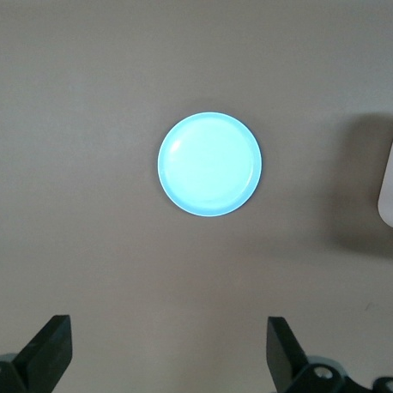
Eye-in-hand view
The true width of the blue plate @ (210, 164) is 7.4 inches.
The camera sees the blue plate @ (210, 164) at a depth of 24.0 inches.
